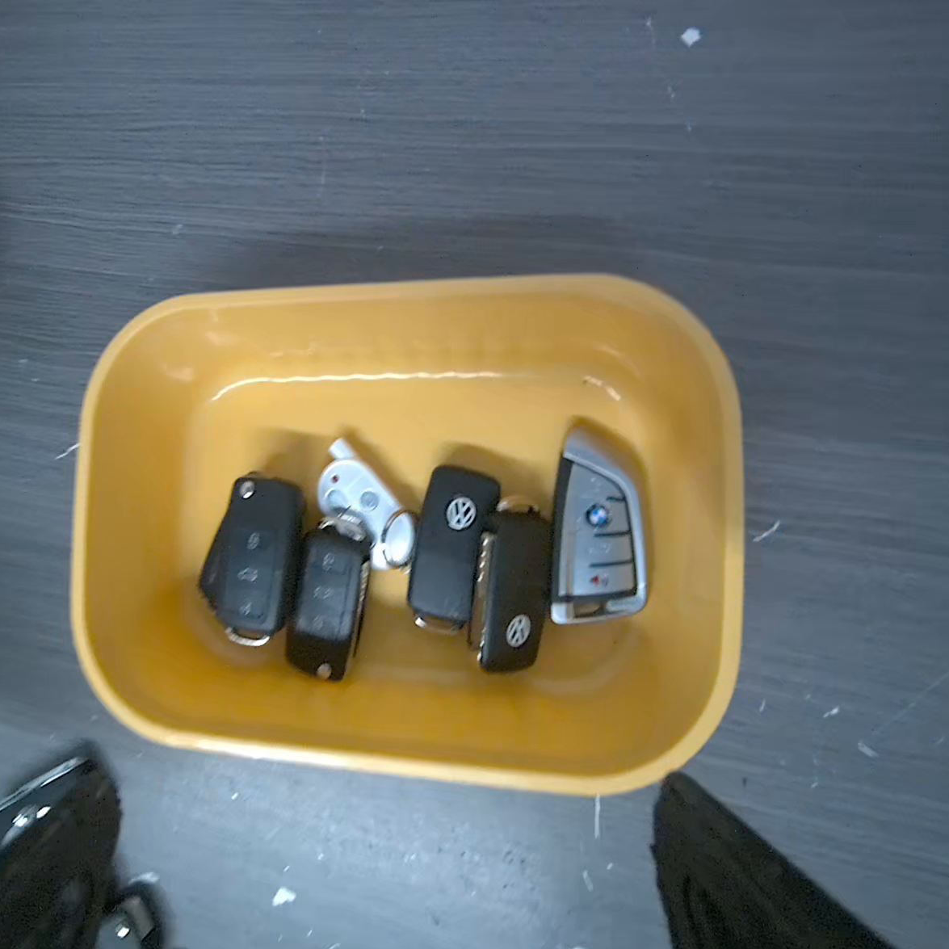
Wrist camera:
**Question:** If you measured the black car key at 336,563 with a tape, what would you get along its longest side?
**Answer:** I'd guess 7.0 cm.

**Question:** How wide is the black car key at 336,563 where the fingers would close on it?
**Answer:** Something like 3.1 cm.

